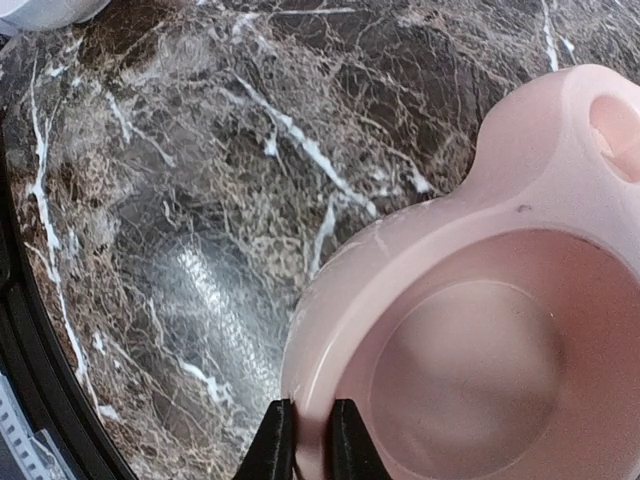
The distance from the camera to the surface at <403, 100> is 15.1 centimetres.
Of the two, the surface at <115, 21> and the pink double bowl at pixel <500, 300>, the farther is the surface at <115, 21>.
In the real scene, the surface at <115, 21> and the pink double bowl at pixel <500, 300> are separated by 29.4 centimetres, point to point.
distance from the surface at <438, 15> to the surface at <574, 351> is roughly 18.3 centimetres
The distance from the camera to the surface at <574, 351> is 11.1 centimetres.
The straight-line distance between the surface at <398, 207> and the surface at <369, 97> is 5.6 centimetres.
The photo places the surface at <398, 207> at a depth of 14.6 centimetres.
